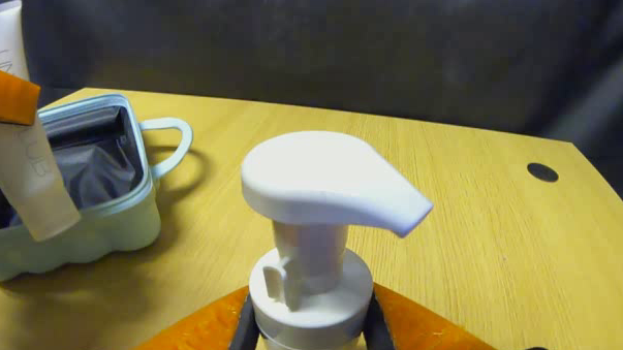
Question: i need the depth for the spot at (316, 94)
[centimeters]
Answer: 56.8 centimeters.

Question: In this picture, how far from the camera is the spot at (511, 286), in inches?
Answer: 10.2 inches.

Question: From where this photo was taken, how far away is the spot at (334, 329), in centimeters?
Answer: 10.4 centimeters.

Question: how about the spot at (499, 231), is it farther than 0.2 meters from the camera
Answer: Yes.

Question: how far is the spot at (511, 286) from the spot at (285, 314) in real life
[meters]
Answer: 0.265 meters.

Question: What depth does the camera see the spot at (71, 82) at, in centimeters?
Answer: 65.1 centimeters.

